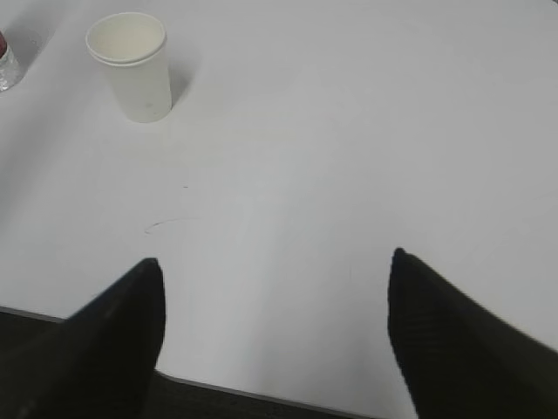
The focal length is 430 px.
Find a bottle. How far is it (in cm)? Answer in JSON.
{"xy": [10, 70], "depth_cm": 47.2}
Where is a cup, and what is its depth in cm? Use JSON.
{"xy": [126, 41], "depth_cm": 43.4}
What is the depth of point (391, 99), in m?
0.49
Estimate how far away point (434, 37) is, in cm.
56.1
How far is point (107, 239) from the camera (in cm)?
37.7
